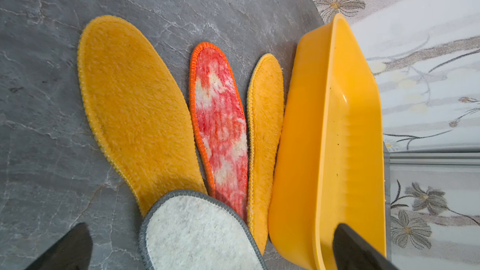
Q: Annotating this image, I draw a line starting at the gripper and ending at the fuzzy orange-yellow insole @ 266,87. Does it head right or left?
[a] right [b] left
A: [a]
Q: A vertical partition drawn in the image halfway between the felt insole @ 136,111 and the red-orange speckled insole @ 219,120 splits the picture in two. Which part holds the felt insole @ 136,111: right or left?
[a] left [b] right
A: [a]
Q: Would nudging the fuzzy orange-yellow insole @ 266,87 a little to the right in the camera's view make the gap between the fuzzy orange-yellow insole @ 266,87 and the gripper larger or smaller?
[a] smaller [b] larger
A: [b]
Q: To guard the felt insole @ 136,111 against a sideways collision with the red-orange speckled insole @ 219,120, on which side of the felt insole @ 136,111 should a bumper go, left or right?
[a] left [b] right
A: [b]
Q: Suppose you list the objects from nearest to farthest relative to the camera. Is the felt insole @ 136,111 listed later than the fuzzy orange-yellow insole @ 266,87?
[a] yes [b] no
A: [b]
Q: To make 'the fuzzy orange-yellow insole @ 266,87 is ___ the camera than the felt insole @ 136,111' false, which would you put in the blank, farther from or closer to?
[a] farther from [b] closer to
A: [b]
